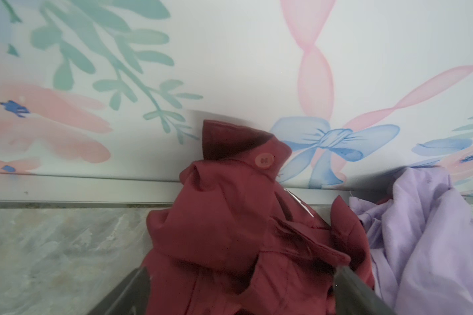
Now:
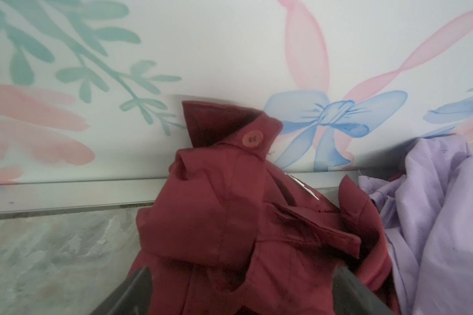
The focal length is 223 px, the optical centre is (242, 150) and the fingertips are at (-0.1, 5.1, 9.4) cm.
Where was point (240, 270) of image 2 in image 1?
[244, 276]
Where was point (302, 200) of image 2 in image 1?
[299, 216]
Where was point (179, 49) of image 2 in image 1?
[206, 73]
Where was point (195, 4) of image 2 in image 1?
[226, 39]
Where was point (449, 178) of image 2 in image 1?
[431, 207]
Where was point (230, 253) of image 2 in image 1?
[236, 259]
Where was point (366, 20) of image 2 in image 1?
[369, 64]
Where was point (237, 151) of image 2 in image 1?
[250, 170]
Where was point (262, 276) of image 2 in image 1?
[263, 283]
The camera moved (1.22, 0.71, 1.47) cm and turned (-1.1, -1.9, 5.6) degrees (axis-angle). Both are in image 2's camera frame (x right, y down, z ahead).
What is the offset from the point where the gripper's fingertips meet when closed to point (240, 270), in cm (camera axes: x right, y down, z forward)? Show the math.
In image 1: (244, 276)
Lens distortion: small
Without the rotation = (244, 276) rotated by (1.1, 1.9, -5.6) degrees = (263, 269)
Disparity in x = 263 - 240 = 23 px
Pixels from centre = 263 - 242 = 21 px
Depth = (focal length * move right - pixels from centre * move ahead) / disparity = (223 * 1.22 - 21 * 1.47) / 23 = (272.06 - 30.87) / 23 = 241.19 / 23 = 10.5 cm
Right of the camera ≈ -0.1 cm
Down from the camera ≈ 5.3 cm
Offset = (right, down, depth) - fingertips = (-0.1, 5.3, 10.5) - (-0.1, 5.1, 9.4) = (0.0, 0.2, 1.1) cm
Would closing now pinch that exact spot? maybe
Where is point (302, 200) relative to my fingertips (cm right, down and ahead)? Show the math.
In image 1: (299, 216)
Lens distortion: small, but non-square pixels can throw off triangulation
Estimated depth ≈ 17.6 cm
Right of the camera ≈ 4.8 cm
Down from the camera ≈ 3.7 cm
Offset = (right, down, depth) - fingertips = (4.8, 3.7, 17.6) - (-0.1, 5.1, 9.4) = (4.9, -1.4, 8.2) cm
Would closing now pinch that exact spot? no
